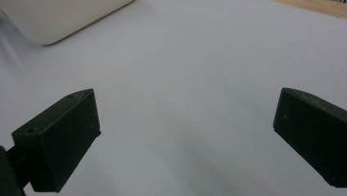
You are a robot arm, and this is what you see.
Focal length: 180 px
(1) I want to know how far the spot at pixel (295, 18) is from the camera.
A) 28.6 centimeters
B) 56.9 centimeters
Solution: A
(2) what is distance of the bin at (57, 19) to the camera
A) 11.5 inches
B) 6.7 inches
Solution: A
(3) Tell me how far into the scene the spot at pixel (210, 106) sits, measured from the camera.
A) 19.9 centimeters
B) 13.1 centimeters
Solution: A
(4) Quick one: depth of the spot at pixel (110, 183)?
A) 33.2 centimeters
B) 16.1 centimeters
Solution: B
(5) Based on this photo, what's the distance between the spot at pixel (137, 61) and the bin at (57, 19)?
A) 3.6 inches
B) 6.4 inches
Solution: B
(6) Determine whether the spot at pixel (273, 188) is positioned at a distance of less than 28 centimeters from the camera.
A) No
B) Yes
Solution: B
